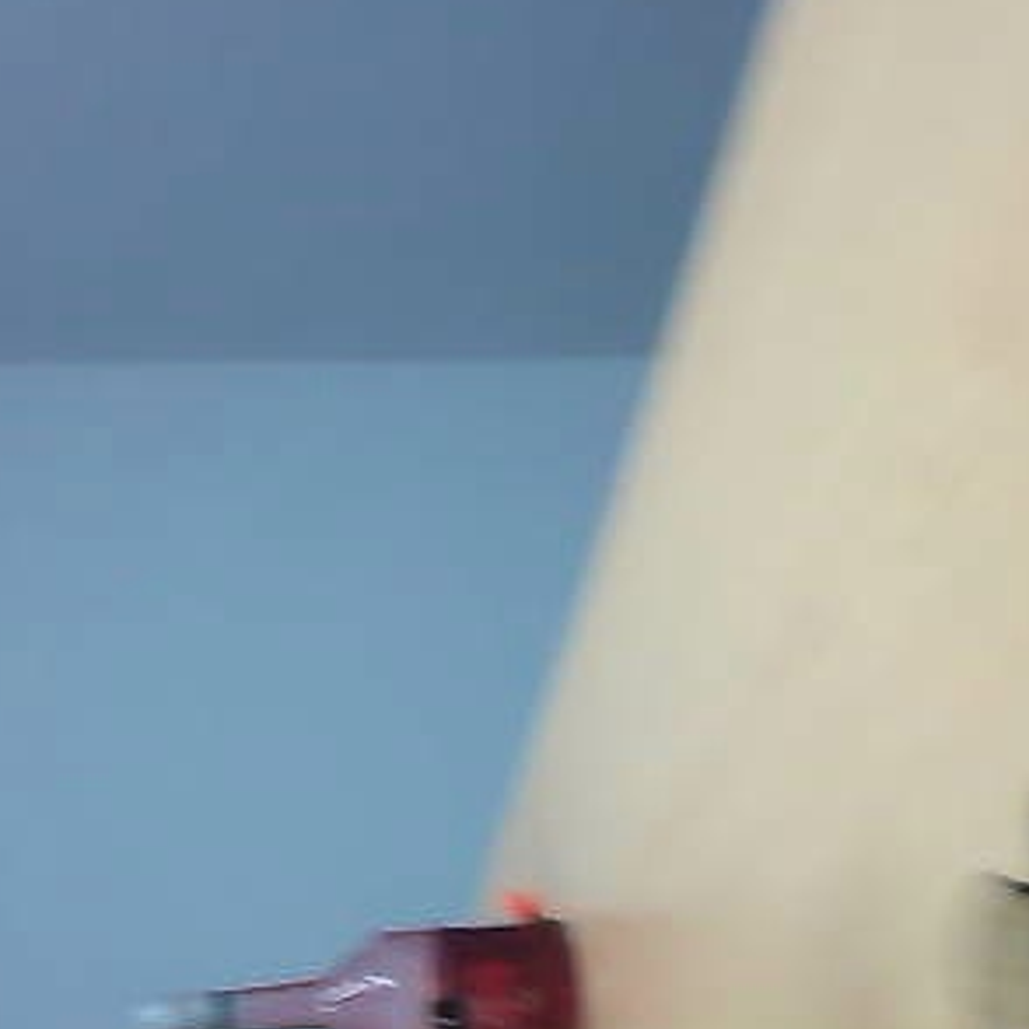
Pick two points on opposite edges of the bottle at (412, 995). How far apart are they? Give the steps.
Real span ≈ 28.6 cm
Opposite edges: (137, 1016), (577, 984)
Apparent span = √((577 − 137)² + (1016 − 984)²) = 441 px
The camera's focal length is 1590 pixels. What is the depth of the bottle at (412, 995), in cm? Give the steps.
Depth = focal length × real span / apparent span = 1590 × 28.6 / 441 = 103.1 cm
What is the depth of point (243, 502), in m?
2.15
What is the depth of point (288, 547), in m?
2.14
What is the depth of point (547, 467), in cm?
233.0
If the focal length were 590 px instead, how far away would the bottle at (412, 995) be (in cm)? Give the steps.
Depth = focal length × real span / apparent span = 590 × 28.6 / 441 = 38.3 cm
